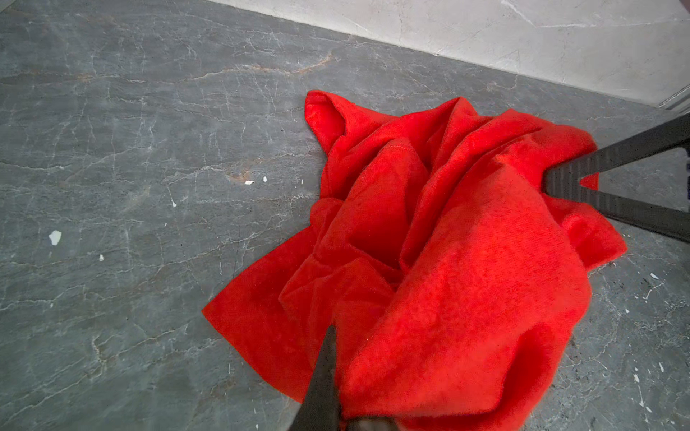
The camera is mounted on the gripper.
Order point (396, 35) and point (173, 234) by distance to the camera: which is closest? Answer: Point (173, 234)
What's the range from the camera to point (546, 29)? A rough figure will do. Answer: 41 centimeters
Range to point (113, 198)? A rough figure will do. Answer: 19 centimeters
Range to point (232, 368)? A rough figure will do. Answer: 15 centimeters
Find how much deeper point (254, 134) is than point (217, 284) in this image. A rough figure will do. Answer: 7 centimeters
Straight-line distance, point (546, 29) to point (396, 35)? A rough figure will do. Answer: 26 centimeters
